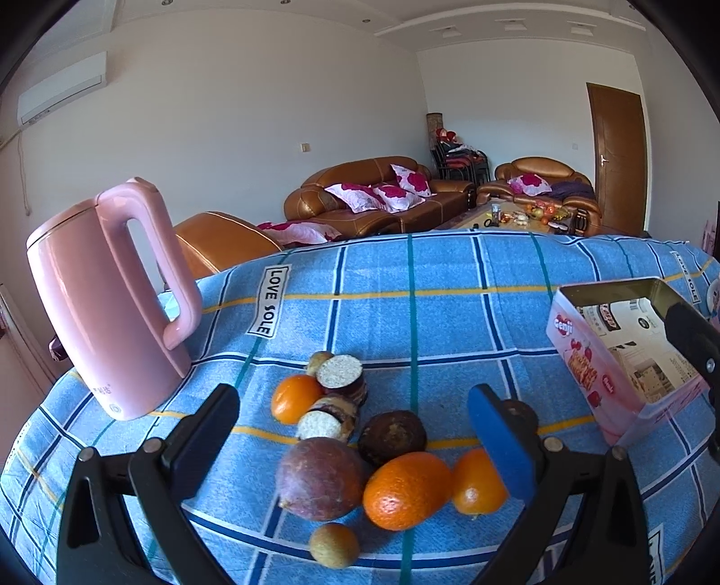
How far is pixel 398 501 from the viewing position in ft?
0.323

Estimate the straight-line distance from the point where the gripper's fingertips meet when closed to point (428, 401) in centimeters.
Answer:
8.7

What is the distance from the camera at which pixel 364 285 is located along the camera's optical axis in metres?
0.289

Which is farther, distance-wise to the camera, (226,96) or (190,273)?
(226,96)

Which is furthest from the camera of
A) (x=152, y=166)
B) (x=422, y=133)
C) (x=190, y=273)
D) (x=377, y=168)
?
(x=422, y=133)

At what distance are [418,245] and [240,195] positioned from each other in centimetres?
216.4

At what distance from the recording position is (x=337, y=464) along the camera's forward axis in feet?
0.379

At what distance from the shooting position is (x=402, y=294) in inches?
10.82

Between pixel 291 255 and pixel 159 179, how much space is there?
196.9 centimetres

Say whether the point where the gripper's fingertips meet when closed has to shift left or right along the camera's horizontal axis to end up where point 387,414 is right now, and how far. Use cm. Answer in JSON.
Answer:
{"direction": "right", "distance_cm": 2.2}

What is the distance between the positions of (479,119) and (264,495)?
14.753 feet

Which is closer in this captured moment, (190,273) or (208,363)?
(190,273)

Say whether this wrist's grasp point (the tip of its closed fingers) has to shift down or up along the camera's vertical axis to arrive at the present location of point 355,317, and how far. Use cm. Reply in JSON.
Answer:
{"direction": "up", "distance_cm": 2.5}

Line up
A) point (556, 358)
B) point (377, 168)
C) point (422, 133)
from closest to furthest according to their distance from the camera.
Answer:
point (556, 358), point (377, 168), point (422, 133)

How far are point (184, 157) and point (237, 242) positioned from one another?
1.387 meters

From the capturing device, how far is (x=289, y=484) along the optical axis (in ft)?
0.359

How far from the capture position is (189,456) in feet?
0.205

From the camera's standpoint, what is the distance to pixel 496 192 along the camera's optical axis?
268.2 cm

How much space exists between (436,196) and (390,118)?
135.3cm

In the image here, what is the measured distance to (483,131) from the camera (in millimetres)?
3075

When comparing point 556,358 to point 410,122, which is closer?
point 556,358

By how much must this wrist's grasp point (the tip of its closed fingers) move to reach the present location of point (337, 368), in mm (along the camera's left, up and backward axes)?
(10, -9, -67)

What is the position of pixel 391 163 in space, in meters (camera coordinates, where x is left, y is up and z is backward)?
(-0.444, 1.628, -2.788)

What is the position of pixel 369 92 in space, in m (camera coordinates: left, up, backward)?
(-0.216, 2.614, -2.597)

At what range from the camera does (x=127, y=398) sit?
194 millimetres

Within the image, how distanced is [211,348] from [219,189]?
6.804 ft

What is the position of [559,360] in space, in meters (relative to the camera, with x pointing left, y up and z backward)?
(-0.182, -0.046, -0.188)
